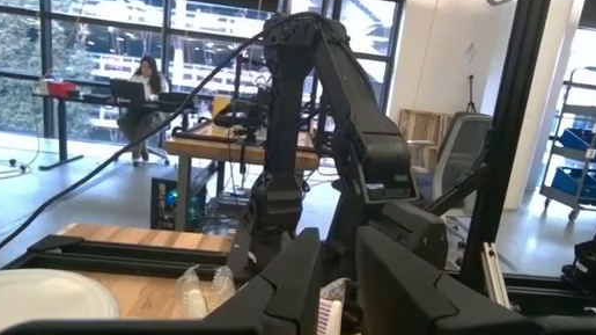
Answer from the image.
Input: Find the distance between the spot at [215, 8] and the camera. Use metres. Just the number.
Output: 4.001
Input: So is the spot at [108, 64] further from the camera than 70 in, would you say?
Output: yep
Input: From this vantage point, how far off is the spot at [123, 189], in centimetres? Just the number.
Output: 343.8
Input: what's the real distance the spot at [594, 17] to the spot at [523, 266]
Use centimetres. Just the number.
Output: 294.5
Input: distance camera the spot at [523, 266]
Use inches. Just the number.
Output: 102.9
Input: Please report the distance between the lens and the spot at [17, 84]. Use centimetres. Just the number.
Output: 407.6
